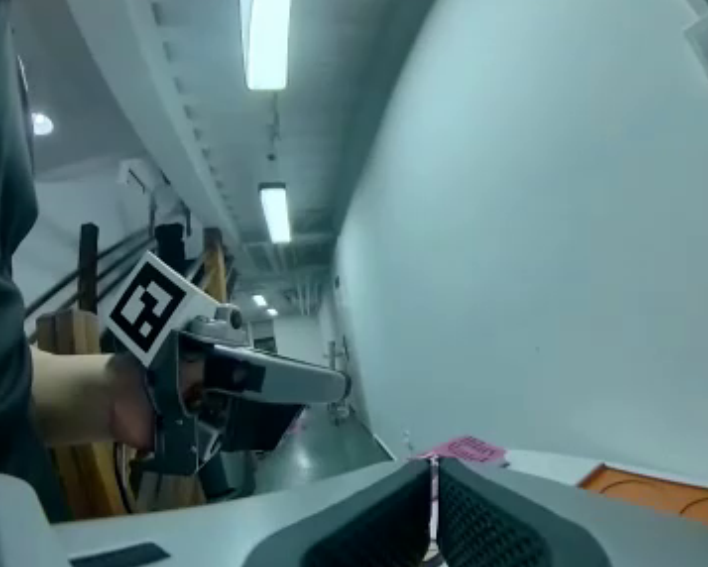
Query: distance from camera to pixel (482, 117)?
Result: Roughly 2.3 ft from the viewpoint.
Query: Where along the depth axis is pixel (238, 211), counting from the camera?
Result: Pixel (238, 211) sits about 10.5 ft away.
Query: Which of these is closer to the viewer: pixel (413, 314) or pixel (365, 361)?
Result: That's pixel (413, 314).
